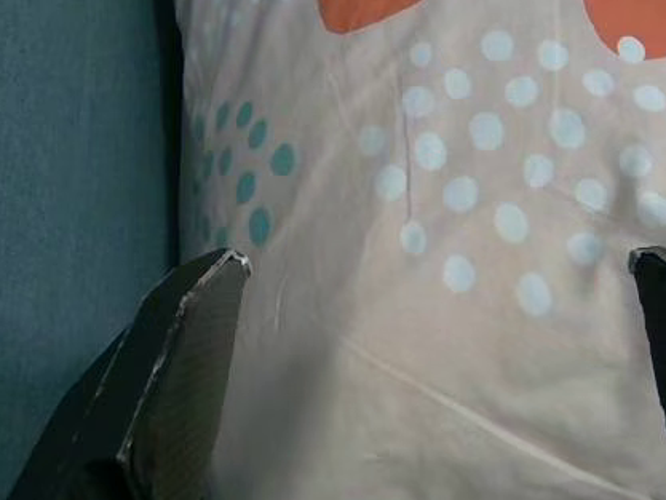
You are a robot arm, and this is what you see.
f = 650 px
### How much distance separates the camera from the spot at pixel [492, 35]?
approximately 25.6 centimeters

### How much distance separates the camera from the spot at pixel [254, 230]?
approximately 28.6 centimeters

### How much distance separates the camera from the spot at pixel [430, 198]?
approximately 24.7 centimeters

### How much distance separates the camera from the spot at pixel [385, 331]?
approximately 24.1 centimeters

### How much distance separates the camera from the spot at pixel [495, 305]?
approximately 23.2 centimeters

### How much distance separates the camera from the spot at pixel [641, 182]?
approximately 22.4 centimeters

